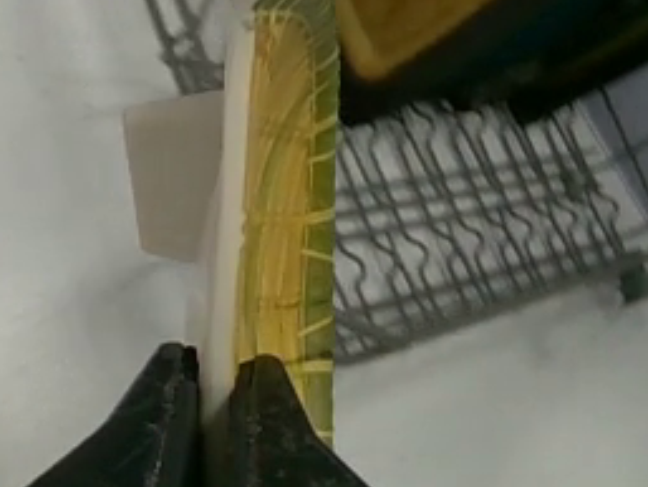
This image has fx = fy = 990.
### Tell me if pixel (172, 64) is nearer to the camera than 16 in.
no

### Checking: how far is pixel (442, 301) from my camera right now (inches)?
24.0 in

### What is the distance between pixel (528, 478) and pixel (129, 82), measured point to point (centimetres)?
33.2 cm

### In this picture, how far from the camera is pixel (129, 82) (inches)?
20.5 in

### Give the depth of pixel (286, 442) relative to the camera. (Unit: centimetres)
10.0 cm

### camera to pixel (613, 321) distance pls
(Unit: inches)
28.6 in

